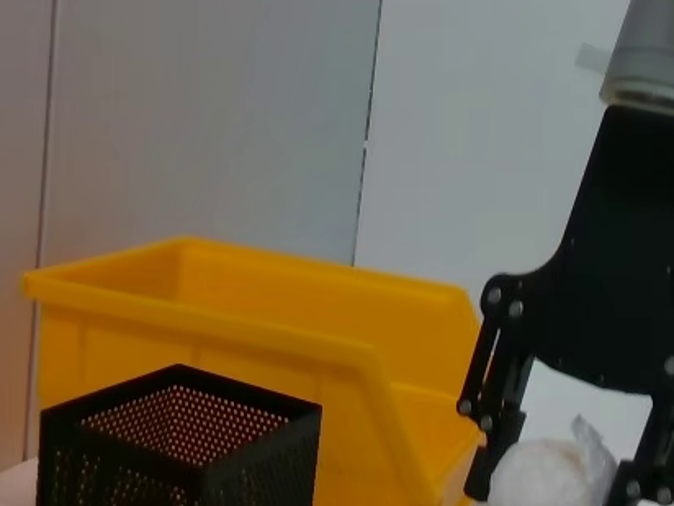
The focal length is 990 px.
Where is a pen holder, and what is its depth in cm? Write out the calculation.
Position in the image: (174, 480)
Endpoints: (38, 472), (316, 472)
Size in pixels = 316 - 38 = 278 px
True size: about 9.8 cm
Distance from the camera = focal length * true size / size in pixels = 990 * 9.8 / 278 = 34.9 cm
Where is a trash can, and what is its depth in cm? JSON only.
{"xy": [247, 320], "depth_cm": 44.7}
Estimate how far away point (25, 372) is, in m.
0.55
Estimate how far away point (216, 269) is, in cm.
59.4
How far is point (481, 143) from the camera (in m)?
0.88
